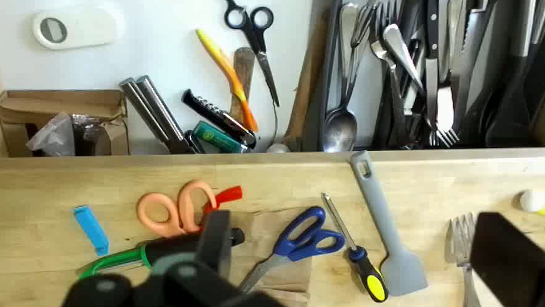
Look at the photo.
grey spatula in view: Yes.
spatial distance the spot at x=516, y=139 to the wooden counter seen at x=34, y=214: 67.6cm.
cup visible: No.
